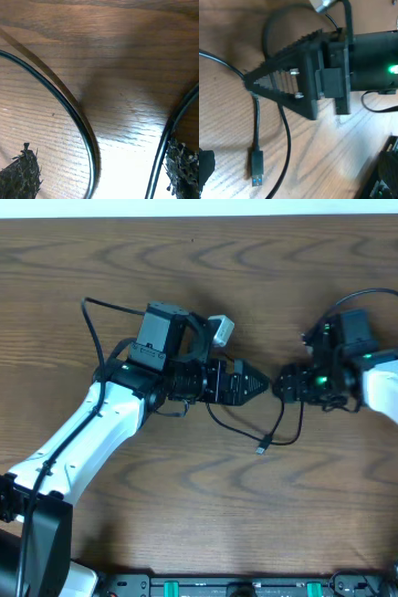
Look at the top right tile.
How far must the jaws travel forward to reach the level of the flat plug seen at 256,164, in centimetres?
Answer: 9.5cm
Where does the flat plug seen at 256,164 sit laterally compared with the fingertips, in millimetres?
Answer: Left by 48mm
